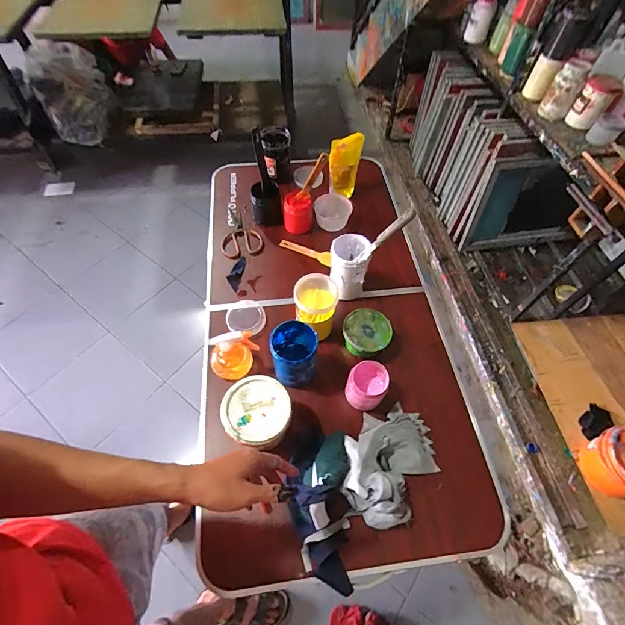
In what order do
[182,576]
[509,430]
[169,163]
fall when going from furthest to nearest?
[169,163] > [509,430] > [182,576]

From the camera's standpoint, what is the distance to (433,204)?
196.8 centimetres

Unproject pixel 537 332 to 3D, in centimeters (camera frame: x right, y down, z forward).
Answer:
(102.7, 9.2, 156.1)

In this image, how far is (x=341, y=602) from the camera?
1090mm

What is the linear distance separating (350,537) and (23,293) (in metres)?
1.871

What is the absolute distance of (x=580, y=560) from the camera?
1.084m

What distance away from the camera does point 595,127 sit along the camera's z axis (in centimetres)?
118.8

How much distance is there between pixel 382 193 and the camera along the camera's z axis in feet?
3.647

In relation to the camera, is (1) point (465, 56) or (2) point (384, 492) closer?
(2) point (384, 492)

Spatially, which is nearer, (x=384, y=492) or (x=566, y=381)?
(x=384, y=492)

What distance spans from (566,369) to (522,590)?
84.3 cm

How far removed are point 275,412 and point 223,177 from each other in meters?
0.845

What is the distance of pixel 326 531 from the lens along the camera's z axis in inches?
24.95

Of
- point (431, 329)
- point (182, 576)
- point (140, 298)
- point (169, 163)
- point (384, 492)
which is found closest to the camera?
point (384, 492)

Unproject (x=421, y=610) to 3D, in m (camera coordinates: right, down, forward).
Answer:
(0.352, 0.959, 1.104)

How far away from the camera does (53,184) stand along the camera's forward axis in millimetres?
2012

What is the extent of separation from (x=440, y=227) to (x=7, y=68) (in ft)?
7.573

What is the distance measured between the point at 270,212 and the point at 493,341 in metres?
1.136

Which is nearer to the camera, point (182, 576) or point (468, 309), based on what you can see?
point (182, 576)

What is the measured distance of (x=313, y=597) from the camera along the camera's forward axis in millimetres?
1101

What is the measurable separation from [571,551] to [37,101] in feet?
9.906

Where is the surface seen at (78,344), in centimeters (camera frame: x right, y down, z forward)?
(-106.7, 14.4, 156.3)

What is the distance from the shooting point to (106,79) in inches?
81.02
